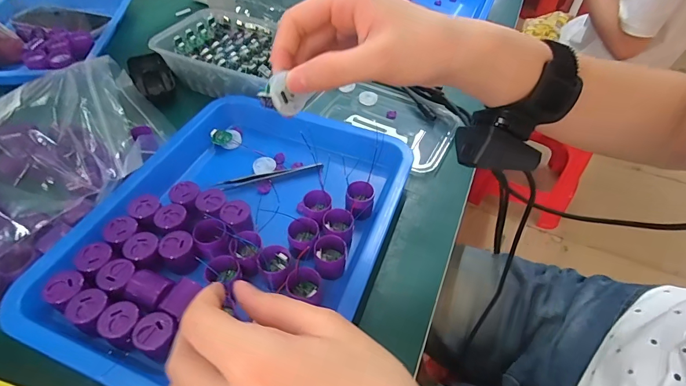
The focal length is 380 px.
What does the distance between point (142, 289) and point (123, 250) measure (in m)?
0.04

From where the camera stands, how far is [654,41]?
81.2 cm

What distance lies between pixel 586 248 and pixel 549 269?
1043 millimetres

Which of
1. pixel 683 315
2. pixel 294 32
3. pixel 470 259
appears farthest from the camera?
pixel 470 259

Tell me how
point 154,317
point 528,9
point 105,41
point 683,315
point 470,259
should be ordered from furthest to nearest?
point 528,9, point 105,41, point 470,259, point 683,315, point 154,317

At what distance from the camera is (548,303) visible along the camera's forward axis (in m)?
0.45

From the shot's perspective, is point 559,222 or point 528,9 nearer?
point 559,222

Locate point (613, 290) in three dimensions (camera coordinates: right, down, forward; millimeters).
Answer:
(308, 111, 431)

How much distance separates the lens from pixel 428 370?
0.56 meters

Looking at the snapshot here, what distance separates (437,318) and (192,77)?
0.46 meters

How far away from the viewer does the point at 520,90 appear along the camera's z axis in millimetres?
258

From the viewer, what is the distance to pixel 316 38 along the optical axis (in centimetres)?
24.0

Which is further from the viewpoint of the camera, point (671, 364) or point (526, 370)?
point (526, 370)

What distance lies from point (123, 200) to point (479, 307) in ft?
1.34

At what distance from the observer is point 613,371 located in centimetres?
32.6

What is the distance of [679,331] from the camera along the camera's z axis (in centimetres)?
33.4

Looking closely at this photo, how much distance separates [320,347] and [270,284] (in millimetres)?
173

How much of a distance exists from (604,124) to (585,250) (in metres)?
1.26

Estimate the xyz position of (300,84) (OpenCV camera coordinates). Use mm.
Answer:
(-25, -64, 224)

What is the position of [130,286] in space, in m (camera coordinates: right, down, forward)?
(-0.176, 0.077, 0.313)

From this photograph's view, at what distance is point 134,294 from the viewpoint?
31.1 cm

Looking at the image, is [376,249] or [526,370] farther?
[526,370]

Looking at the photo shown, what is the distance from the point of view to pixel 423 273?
0.38 m
